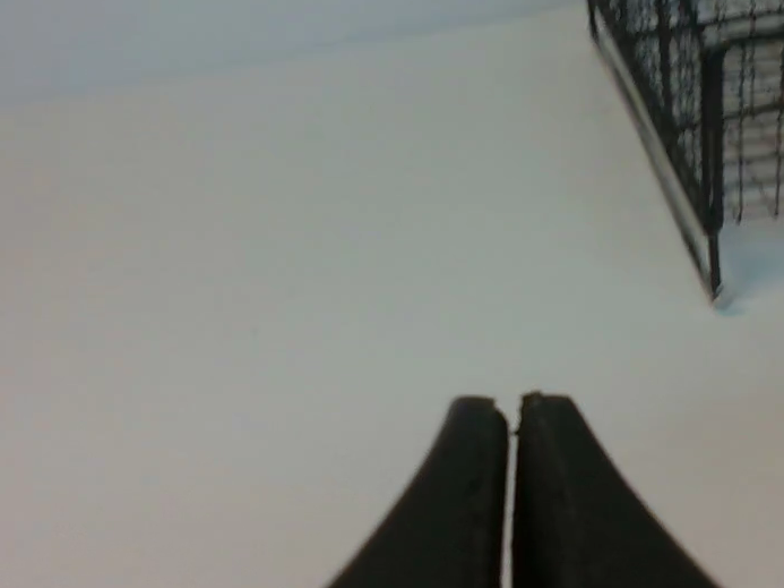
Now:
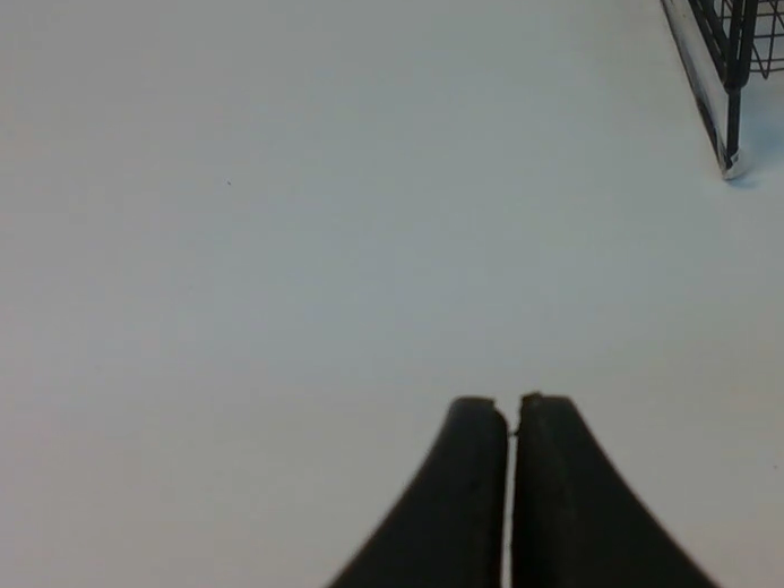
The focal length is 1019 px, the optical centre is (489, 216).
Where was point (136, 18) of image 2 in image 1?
[160, 183]
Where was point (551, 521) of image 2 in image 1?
on the gripper
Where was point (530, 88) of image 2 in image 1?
[525, 236]
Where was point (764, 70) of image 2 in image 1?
[736, 217]
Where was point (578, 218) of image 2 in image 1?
[575, 360]
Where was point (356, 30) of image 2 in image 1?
[364, 186]
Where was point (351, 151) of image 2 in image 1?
[364, 304]
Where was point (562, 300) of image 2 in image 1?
hidden
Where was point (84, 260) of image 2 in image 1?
[124, 421]
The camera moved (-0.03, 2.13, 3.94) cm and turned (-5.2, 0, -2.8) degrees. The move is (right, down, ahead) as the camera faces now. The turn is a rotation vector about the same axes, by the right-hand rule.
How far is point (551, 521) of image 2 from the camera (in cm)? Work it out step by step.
In image 1: it moves with the camera, so can't triangulate
Depth ≈ 8.8 cm
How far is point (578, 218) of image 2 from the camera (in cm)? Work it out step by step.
In image 1: (575, 360)
Lens distortion: small
Corrected for the turn = (575, 360) rotated by (5.2, 0, 2.8) degrees = (569, 271)
Shift in y = 271 − 218 = 53 px
Pixels from centre = 271 − 216 = 55 px
Depth = (focal length × move down − pixels from centre × move ahead) ÷ shift = (1019 × 2.13 − 55 × 3.94) ÷ 53 = (2170.47 − 216.7) ÷ 53 = 1953.77 ÷ 53 = 36.9 cm
